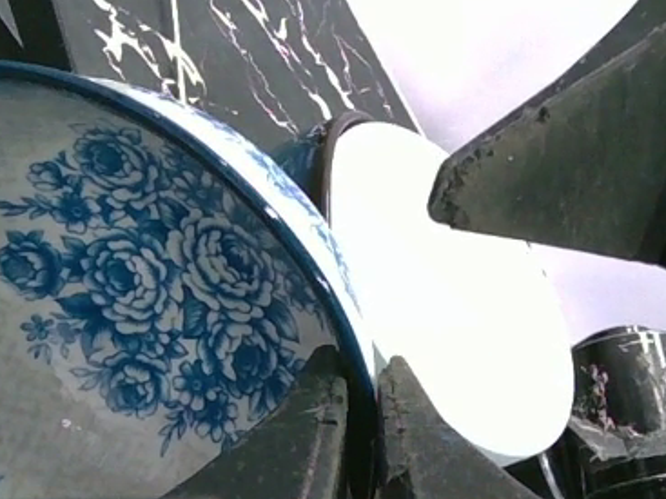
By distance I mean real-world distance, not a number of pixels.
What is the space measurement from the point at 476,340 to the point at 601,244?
0.202ft

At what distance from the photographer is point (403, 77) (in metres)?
0.624

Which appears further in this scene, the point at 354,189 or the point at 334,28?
the point at 334,28

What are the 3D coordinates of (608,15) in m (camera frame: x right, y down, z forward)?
(0.198, -0.168, 0.556)

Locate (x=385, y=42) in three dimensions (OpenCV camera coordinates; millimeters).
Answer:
(40, -155, 595)

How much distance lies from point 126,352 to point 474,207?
7.9 centimetres

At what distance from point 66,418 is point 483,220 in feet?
0.326

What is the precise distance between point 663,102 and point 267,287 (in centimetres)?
10.1

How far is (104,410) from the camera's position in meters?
0.172

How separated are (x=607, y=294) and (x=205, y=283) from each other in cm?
53.5

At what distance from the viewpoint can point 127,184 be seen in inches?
5.87

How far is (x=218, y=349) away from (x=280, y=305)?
19 millimetres

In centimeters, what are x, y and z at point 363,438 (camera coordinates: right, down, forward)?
(0.5, 2.9, 11.9)

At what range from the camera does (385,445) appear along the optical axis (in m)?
0.098

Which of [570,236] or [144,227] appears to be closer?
[144,227]

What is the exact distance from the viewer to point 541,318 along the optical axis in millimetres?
266

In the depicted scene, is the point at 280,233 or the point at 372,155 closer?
the point at 280,233

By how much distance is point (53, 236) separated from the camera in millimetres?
159

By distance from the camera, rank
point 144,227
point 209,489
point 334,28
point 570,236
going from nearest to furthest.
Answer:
1. point 209,489
2. point 144,227
3. point 570,236
4. point 334,28

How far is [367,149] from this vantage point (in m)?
0.242

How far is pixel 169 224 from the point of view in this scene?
0.152 metres

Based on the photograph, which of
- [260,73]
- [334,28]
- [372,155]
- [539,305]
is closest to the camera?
[372,155]

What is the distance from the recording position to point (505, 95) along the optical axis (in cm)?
60.7
